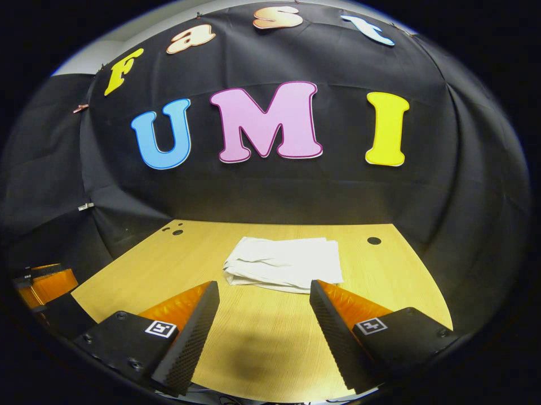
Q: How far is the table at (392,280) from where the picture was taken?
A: 0.365 metres
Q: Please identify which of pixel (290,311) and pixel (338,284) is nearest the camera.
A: pixel (290,311)
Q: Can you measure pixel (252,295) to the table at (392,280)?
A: 0.386 metres
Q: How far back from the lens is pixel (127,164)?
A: 0.688 metres
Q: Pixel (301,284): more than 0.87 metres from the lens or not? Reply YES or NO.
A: NO
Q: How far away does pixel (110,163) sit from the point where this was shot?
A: 0.695 metres
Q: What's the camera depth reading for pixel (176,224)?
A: 0.865 metres
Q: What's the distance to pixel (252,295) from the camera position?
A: 0.411 metres
